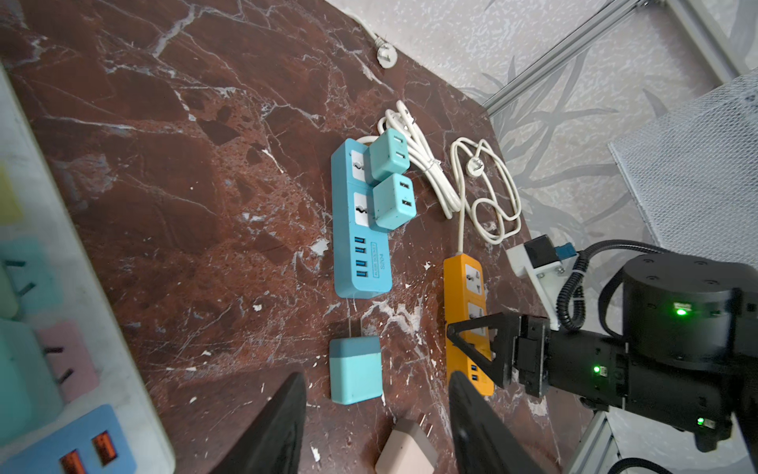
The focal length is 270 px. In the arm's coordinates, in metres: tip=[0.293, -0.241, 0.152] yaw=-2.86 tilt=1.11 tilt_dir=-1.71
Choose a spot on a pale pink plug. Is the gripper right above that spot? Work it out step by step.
Pale pink plug: pixel (406, 449)
Going straight down, the gripper lands at: (253, 385)
Gap right in the image: about 0.126 m
Gap up in the image: about -0.045 m
Image right, in the arm's axes = (cos(yaw), sin(yaw)) = (cos(-2.86), sin(-2.86)) = (-0.961, -0.278)
Image up, in the arm's axes = (-sin(yaw), cos(yaw)) = (0.278, -0.961)
Move = gap right * image right + gap up * image up = 0.126 * (-0.961, -0.278) + (-0.045) * (0.278, -0.961) = (-0.134, 0.008) m
Goal = tip + move = (0.293, -0.241) + (-0.134, 0.008) = (0.159, -0.233) m
Length of the move = sqrt((-0.134)^2 + 0.008^2) = 0.134 m
Lined up (within 0.02 m)? 0.134 >= 0.02, so no
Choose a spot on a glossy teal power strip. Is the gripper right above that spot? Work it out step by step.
Glossy teal power strip: pixel (344, 267)
Going straight down, the gripper lands at: (253, 385)
Gap right in the image: about 0.056 m
Gap up in the image: about 0.093 m
Image right, in the arm's axes = (cos(yaw), sin(yaw)) = (cos(-2.86), sin(-2.86)) = (-0.961, -0.278)
Image up, in the arm's axes = (-sin(yaw), cos(yaw)) = (0.278, -0.961)
Move = gap right * image right + gap up * image up = 0.056 * (-0.961, -0.278) + 0.093 * (0.278, -0.961) = (-0.028, -0.105) m
Goal = tip + move = (0.293, -0.241) + (-0.028, -0.105) = (0.265, -0.346) m
Length of the move = sqrt((-0.028)^2 + (-0.105)^2) = 0.109 m
Lined up (within 0.02 m)? 0.109 >= 0.02, so no
